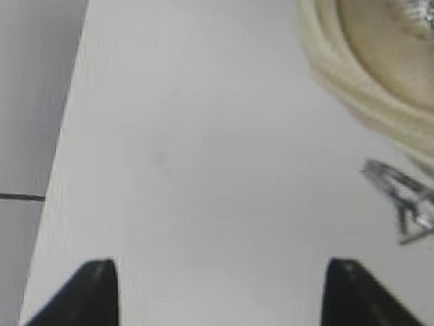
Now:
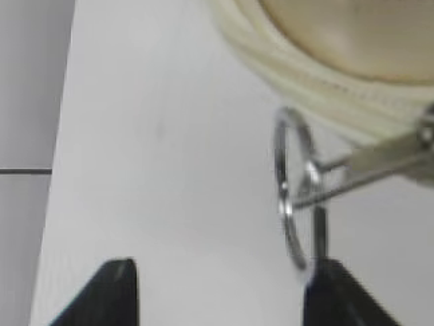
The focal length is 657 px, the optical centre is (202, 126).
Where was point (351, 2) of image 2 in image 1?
[428, 45]
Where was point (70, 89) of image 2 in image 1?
[68, 116]
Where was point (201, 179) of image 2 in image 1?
[203, 209]
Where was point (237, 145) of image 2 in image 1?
[241, 178]
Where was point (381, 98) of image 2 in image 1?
out of view
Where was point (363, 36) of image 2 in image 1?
out of view
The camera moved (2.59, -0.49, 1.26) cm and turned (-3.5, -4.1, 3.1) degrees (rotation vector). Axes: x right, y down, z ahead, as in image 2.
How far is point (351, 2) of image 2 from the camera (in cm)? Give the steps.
In image 1: (428, 45)
Lens distortion: small
Without the rotation = (428, 45) rotated by (3.5, 4.1, -3.1) degrees = (479, -13)
Disparity in x = 479 - 351 = 128 px
Pixels from centre = 479 - 202 = 277 px
Depth = (focal length * move right - pixels from centre * move ahead) / disparity = (657 * 2.59 - 277 * 1.26) / 128 = (1701.63 - 349.02) / 128 = 1352.61 / 128 = 10.6 cm
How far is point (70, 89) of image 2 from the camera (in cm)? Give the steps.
In image 1: (68, 116)
Lens distortion: small
Without the rotation = (68, 116) rotated by (3.5, 4.1, -3.1) degrees = (115, 82)
Disparity in x = 115 - 70 = 45 px
Pixels from centre = 115 - 202 = -87 px
Depth = (focal length * move right - pixels from centre * move ahead) / disparity = (657 * 2.59 - (-87) * 1.26) / 45 = (1701.63 - (-109.62)) / 45 = 1811.25 / 45 = 40.2 cm
